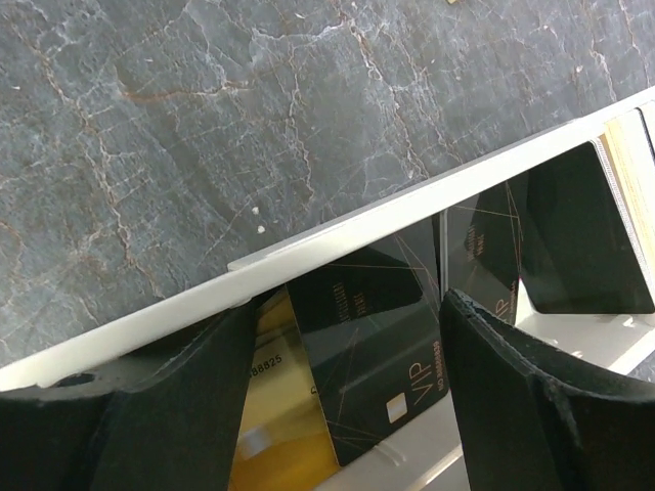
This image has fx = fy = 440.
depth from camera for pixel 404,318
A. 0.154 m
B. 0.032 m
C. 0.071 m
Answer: A
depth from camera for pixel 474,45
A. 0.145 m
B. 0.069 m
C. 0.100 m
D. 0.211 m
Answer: D
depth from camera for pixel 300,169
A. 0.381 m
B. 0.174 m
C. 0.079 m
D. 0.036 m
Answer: B
